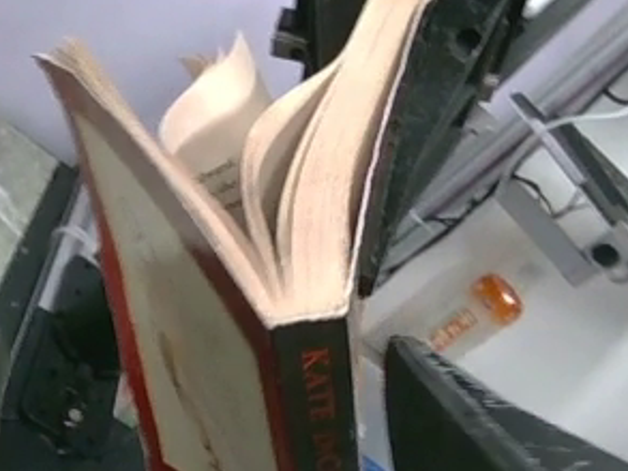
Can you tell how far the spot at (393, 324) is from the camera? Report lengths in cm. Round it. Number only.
108
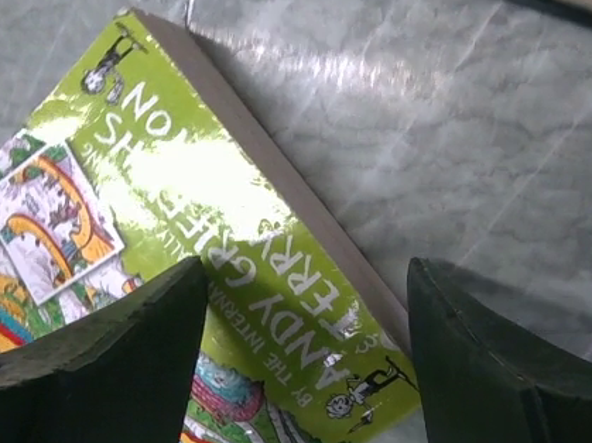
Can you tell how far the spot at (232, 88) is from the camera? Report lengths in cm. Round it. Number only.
17
